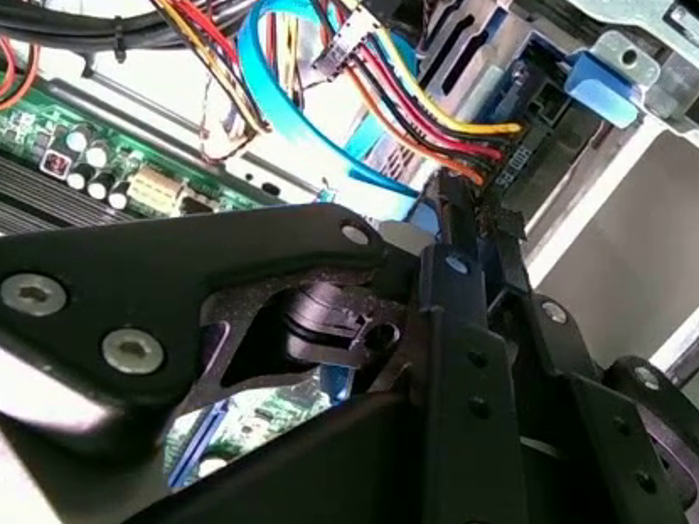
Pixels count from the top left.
How far does the camera sit from point (37, 262)? [mm]
77
How far does the camera sit from point (538, 209)? [mm]
172
How far does the camera sit from point (529, 297)? [mm]
123
